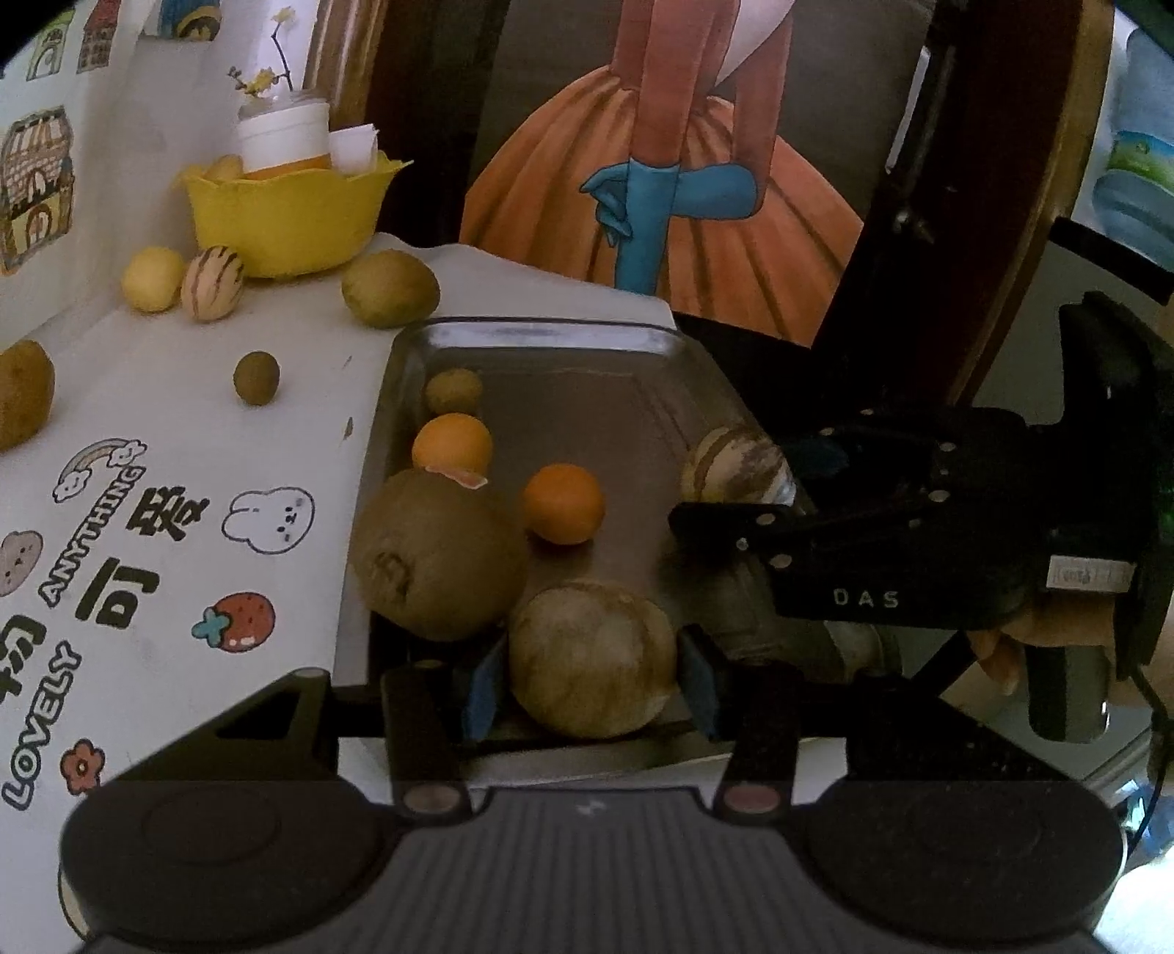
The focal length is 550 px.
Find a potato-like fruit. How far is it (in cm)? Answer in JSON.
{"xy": [593, 650], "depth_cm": 13.5}
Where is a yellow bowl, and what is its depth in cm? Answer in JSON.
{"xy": [295, 223], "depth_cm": 33.2}
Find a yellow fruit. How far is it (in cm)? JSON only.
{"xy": [389, 289], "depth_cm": 32.3}
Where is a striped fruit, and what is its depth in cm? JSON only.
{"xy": [213, 282], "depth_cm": 28.6}
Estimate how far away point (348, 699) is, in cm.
9.0
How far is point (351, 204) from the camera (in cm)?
35.6
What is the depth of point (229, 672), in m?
0.14
